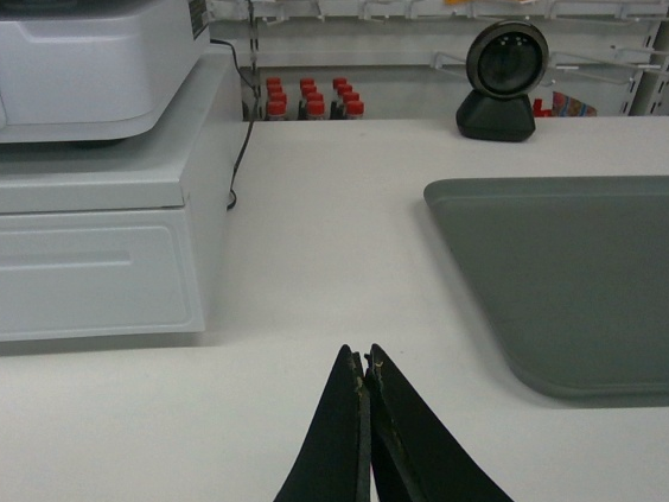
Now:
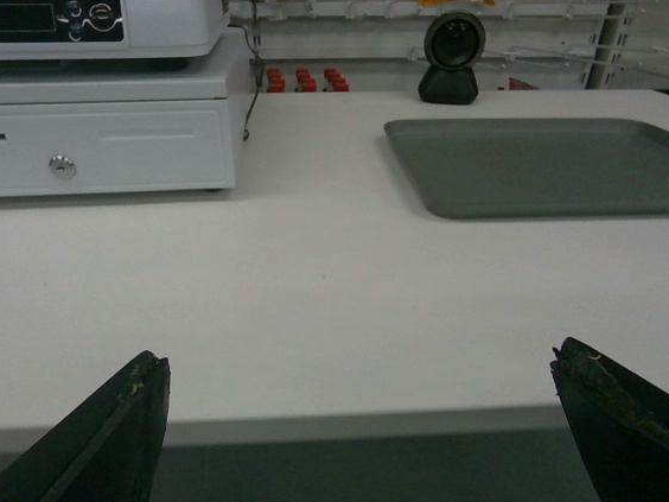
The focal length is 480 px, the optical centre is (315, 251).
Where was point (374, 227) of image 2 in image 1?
hidden
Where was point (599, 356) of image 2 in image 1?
on the gripper
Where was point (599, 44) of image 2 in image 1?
[655, 49]
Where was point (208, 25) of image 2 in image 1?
[150, 84]
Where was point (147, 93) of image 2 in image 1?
[46, 201]
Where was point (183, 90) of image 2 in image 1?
[108, 196]
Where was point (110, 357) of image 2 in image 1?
out of view
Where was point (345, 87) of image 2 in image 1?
[360, 106]
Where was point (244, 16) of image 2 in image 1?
[239, 16]
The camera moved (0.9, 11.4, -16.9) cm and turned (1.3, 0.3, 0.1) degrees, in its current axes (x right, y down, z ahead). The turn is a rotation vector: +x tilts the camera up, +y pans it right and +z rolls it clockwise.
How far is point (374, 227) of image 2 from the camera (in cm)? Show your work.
Same point in image 1: hidden, so can't triangulate
Depth: about 41.1 cm
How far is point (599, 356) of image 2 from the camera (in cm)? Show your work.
Same point in image 1: it moves with the camera, so can't triangulate
Depth: about 9.0 cm
